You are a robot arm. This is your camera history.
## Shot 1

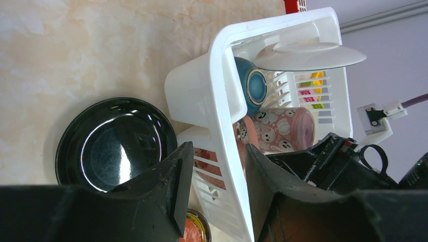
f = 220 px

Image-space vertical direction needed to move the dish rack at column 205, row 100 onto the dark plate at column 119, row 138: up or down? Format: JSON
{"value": "down"}
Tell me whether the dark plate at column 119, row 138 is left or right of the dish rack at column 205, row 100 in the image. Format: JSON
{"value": "left"}
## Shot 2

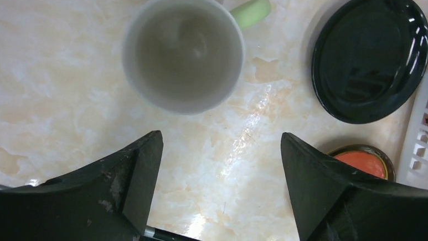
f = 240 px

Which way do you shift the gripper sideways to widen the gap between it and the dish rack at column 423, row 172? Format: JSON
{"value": "left"}
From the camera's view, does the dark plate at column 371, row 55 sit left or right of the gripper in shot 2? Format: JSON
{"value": "right"}
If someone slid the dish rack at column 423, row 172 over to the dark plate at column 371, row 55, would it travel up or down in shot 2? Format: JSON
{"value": "up"}
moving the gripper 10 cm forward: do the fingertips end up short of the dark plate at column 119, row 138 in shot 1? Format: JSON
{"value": false}
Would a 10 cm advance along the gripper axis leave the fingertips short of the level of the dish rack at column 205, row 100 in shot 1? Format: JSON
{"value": false}
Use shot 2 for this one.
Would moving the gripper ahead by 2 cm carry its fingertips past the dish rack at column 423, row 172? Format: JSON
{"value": false}
